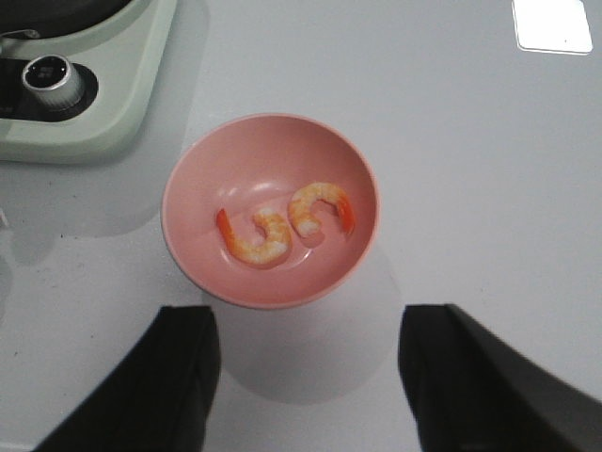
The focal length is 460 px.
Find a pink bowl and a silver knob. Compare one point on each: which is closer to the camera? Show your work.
Pink bowl: at (247, 167), depth ≈ 33.1 cm
Silver knob: at (51, 77), depth ≈ 30.0 cm
Comparison: 30.0 < 33.1
Answer: silver knob
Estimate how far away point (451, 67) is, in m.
0.405
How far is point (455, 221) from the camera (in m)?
0.341
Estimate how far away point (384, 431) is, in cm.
28.3
